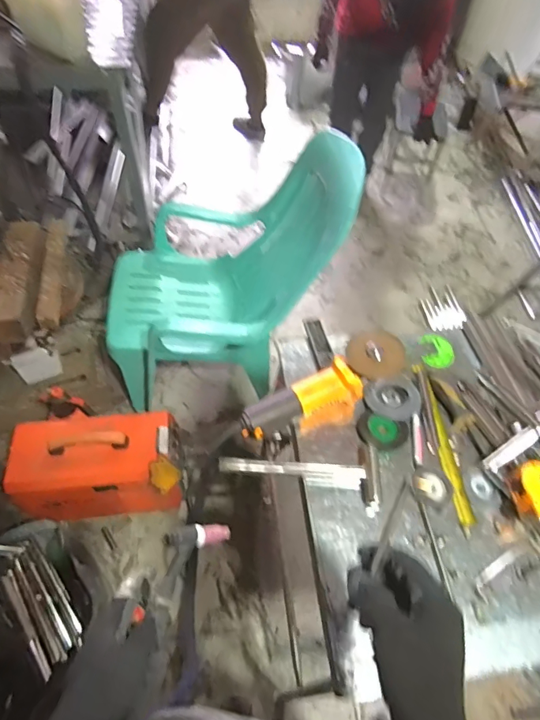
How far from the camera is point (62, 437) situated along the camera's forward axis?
1.268 m

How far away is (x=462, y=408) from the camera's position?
77.0cm

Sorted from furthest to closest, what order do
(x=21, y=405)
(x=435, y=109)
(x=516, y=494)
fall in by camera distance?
(x=435, y=109), (x=21, y=405), (x=516, y=494)

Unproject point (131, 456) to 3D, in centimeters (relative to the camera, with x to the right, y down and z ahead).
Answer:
(-40.2, 28.1, 129.1)

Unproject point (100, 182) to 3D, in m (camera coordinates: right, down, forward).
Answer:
(-0.936, -0.983, 2.451)

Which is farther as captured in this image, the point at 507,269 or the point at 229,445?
the point at 507,269

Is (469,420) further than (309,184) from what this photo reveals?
No

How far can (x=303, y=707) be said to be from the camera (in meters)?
1.203

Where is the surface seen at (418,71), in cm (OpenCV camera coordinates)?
(71.4, -138.4, 213.1)

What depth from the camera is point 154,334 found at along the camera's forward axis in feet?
4.356

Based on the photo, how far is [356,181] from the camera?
119.9 cm

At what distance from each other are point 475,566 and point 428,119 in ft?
7.603

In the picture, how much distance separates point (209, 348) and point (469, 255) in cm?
174.0

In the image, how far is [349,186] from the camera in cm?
121.3

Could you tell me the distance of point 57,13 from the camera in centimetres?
147.0

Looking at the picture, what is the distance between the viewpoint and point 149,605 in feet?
1.694

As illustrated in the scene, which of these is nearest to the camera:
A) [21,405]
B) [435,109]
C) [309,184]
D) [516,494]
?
[516,494]

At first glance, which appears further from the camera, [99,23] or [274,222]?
[99,23]

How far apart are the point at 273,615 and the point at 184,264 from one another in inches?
50.24

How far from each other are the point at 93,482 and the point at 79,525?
38.2 centimetres

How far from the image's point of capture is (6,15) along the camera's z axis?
152.8cm

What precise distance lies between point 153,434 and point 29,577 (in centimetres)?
51.0

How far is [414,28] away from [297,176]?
1204 millimetres
